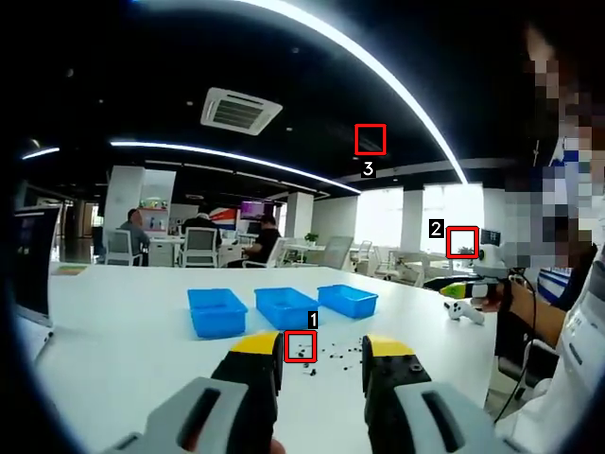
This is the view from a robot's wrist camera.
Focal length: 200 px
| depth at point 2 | 10.6 ft |
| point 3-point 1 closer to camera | Point 1 |
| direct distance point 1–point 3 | 10.6 ft |
